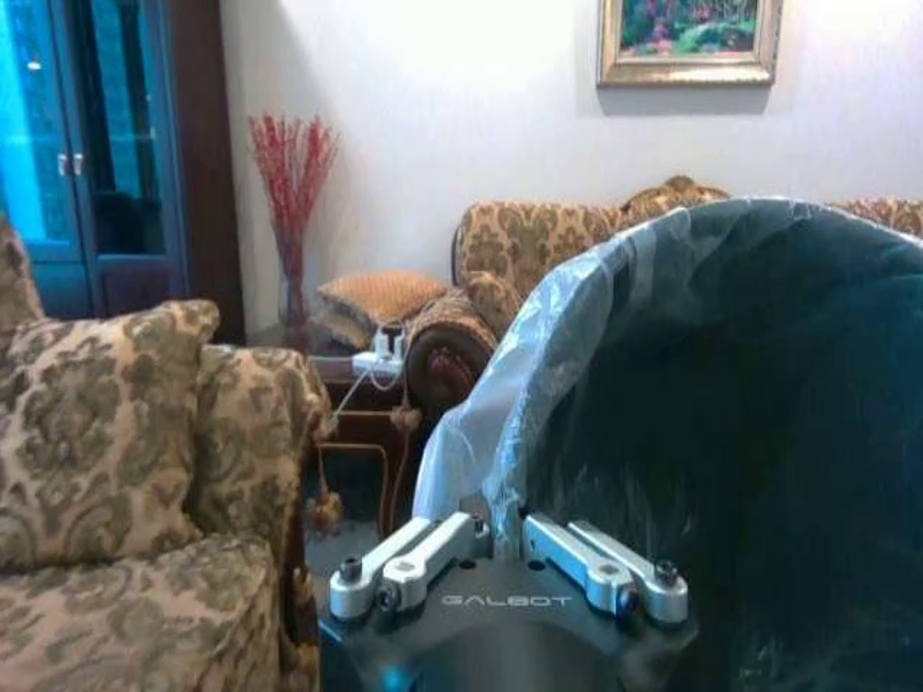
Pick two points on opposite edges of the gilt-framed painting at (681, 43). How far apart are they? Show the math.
Actual size: about 79.7 cm
Edges: (600, 43), (776, 43)
Apparent size = 776 - 600 = 176 px
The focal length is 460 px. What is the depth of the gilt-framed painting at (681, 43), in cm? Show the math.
Distance = focal length * actual size / apparent size = 460 * 79.7 / 176 = 208.3 cm
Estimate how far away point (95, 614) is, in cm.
69.4
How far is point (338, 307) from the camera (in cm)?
190.2
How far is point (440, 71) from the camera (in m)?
2.202
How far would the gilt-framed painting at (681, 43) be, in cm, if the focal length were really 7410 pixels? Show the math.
Distance = focal length * actual size / apparent size = 7410 * 79.7 / 176 = 3355.6 cm
